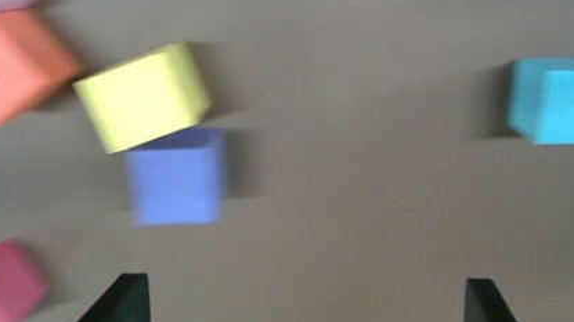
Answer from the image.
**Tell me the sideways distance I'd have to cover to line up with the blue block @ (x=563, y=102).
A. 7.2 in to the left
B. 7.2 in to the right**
B

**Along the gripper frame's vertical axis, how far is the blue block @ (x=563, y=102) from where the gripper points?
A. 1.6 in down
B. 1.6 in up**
B

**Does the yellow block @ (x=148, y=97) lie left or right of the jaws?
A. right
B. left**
B

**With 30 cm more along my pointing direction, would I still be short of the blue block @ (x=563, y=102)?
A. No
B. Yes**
A

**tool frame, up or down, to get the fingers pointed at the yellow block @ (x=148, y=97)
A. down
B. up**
B

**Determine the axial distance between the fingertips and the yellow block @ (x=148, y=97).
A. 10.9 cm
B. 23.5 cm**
B

